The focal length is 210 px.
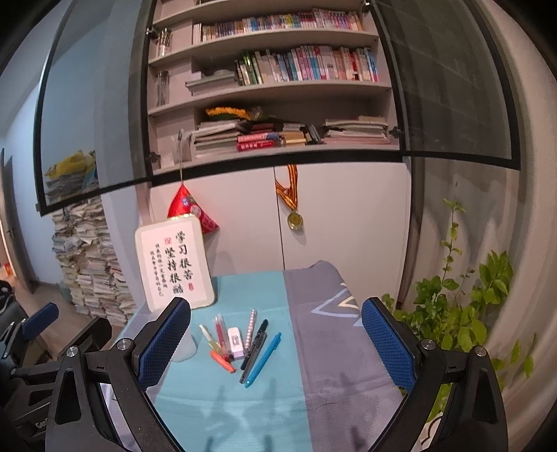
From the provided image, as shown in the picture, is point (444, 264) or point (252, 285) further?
point (444, 264)

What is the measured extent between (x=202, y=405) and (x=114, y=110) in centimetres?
100.7

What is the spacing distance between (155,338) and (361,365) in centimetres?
35.8

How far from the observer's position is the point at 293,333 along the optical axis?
0.410 metres

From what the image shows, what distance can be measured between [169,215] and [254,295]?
0.426m

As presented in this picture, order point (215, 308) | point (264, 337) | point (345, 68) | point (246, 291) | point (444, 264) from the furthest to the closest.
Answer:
1. point (345, 68)
2. point (444, 264)
3. point (246, 291)
4. point (215, 308)
5. point (264, 337)

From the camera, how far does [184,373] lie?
31.5 cm

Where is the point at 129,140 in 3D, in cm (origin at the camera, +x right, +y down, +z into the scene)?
(-56.9, -37.6, 62.0)

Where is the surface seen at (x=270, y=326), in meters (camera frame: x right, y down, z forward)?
(-0.014, 0.192, 0.438)

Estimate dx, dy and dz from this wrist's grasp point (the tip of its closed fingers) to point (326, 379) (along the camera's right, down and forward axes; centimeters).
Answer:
(8.1, 19.9, 16.3)

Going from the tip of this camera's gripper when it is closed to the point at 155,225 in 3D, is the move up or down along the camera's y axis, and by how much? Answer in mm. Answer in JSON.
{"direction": "up", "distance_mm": 68}

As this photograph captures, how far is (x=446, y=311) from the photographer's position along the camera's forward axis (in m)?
0.440

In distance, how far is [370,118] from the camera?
75.5cm

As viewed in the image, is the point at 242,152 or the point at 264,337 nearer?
the point at 264,337

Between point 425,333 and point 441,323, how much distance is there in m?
0.063

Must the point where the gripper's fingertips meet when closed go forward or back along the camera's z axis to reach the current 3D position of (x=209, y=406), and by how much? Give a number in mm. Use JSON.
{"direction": "forward", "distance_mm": 121}

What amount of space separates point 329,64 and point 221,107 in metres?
0.515

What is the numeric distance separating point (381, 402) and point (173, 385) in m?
0.350

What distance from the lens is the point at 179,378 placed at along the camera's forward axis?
30.2 cm

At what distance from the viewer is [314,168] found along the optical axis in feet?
2.369

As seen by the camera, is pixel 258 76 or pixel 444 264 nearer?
pixel 444 264

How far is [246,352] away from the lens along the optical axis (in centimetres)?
36.5

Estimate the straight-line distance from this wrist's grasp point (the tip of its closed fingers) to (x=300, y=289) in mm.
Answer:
445

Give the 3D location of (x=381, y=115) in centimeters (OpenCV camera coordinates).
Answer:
(47.0, -55.0, 76.5)

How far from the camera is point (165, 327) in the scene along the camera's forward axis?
0.080 meters

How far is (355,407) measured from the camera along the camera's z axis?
0.228 meters

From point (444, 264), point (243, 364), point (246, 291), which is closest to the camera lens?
point (243, 364)
